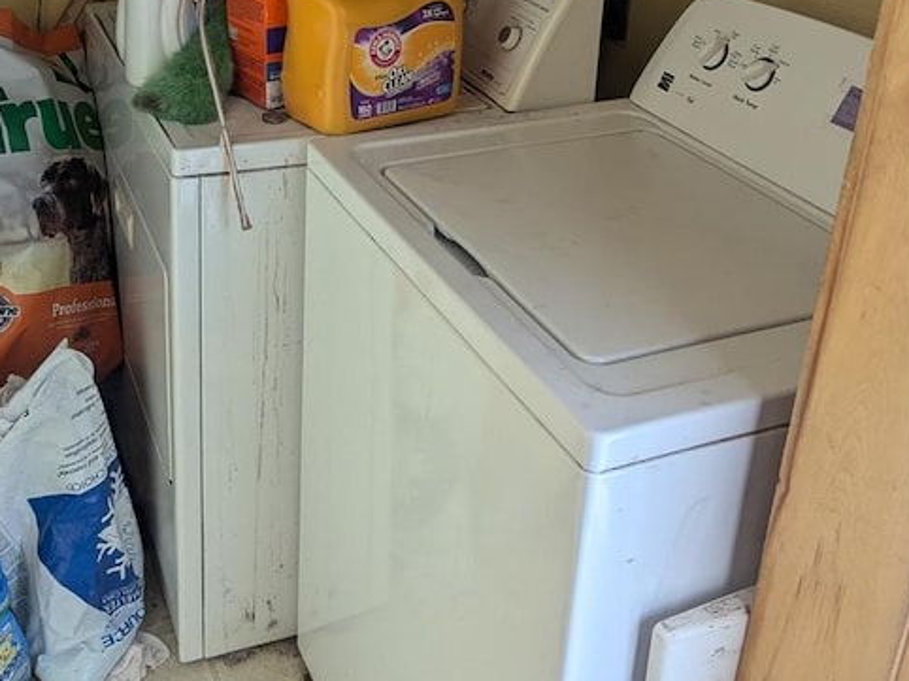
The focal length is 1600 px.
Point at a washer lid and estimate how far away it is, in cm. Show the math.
Pixel: (623, 238)
Endpoints: (385, 174), (815, 283)
Size in pixels = √((815 - 385)² + (283 - 174)²) = 444 px
Real size ≈ 51.6 cm
Depth = focal length · real size / size in pixels = 1600 · 51.6 / 444 = 185.9 cm
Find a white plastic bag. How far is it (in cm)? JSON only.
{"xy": [59, 525], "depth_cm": 226.9}
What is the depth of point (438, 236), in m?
1.85
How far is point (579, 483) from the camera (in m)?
1.57
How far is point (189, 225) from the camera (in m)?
2.09
